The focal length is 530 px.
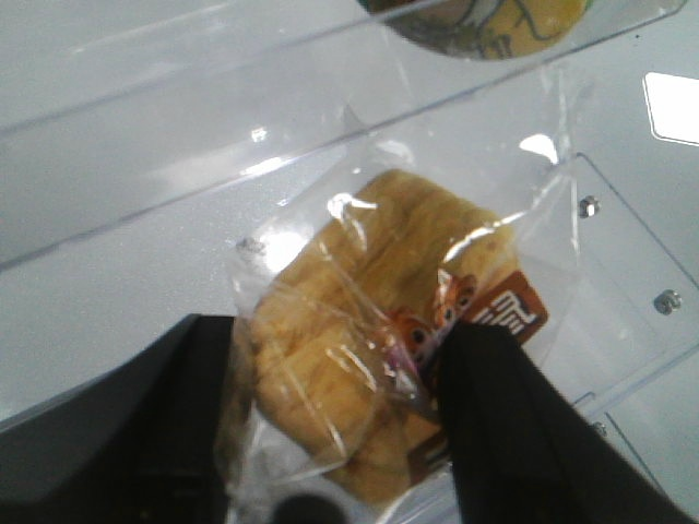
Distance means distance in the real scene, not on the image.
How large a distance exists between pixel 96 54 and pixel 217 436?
0.36 metres

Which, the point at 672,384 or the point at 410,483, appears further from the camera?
the point at 672,384

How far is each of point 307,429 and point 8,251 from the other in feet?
0.86

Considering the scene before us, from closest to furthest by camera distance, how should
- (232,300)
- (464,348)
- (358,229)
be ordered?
(464,348), (358,229), (232,300)

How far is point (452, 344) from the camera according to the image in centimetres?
11.1

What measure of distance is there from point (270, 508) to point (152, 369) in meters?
0.04

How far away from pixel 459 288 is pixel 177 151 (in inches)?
10.41

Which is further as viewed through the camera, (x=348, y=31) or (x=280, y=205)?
(x=348, y=31)

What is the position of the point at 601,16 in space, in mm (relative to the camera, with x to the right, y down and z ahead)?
(208, -183, 448)

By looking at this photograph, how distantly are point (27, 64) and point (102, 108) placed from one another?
0.07 metres

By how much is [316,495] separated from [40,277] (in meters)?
0.24

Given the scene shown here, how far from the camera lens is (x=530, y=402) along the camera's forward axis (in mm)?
90

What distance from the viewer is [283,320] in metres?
0.12

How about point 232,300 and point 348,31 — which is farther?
point 348,31

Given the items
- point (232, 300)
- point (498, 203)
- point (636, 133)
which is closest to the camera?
point (232, 300)

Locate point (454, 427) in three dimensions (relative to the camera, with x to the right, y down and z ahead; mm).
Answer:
(19, 35, 99)

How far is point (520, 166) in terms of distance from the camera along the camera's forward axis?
366 millimetres

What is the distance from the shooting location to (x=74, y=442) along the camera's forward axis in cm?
7.1

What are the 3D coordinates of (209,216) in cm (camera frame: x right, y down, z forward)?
(-8.5, -1.3, 32.1)

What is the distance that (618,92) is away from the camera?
40.9cm

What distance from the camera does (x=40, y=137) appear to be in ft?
1.10

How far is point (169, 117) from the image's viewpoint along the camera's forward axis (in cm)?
35.3

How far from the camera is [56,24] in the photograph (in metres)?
0.38
